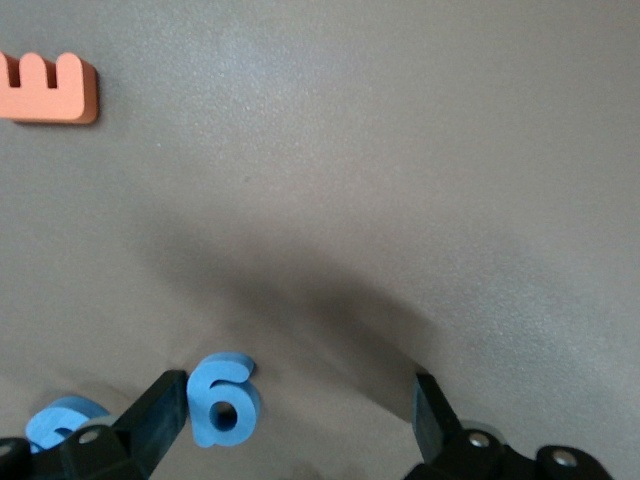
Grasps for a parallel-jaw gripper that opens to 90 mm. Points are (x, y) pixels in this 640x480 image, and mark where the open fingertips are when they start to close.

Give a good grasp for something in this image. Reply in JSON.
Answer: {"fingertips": [[132, 389], [322, 405]]}

